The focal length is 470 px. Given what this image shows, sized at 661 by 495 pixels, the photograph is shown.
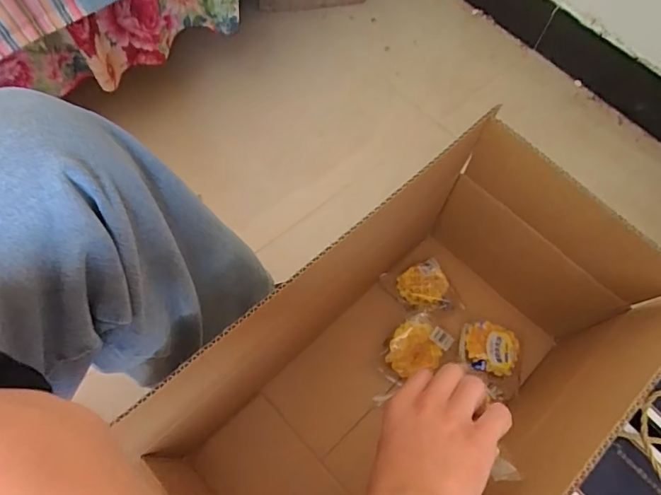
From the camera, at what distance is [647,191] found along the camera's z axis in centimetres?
88.7

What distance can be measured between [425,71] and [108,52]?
618 millimetres

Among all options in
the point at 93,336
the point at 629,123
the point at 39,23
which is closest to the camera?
the point at 93,336

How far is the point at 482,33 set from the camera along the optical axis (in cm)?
99.6

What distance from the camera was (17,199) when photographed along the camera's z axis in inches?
9.15

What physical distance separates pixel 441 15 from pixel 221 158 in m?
0.60

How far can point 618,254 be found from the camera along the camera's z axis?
50.2 cm

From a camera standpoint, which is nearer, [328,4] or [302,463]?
[302,463]

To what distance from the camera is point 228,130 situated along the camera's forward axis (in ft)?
3.65

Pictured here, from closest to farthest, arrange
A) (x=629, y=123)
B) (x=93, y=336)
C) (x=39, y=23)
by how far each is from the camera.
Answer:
(x=93, y=336) → (x=39, y=23) → (x=629, y=123)

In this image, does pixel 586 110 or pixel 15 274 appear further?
pixel 586 110

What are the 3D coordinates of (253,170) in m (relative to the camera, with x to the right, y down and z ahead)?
(-0.194, -0.195, 1.182)

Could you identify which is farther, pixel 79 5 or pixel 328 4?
pixel 328 4

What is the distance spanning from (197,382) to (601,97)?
0.94 metres

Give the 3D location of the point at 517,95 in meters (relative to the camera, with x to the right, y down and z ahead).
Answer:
(0.384, -0.313, 0.963)

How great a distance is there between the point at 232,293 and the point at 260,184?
2.333 ft

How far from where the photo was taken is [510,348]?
0.67 m

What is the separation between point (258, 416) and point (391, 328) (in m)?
0.22

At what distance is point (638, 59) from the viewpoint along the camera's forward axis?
850 mm

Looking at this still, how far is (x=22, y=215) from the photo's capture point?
0.773 ft

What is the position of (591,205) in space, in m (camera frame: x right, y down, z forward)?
(0.269, -0.043, 0.484)

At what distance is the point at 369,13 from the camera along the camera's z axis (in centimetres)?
100.8

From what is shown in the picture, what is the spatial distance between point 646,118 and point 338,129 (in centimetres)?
61.8
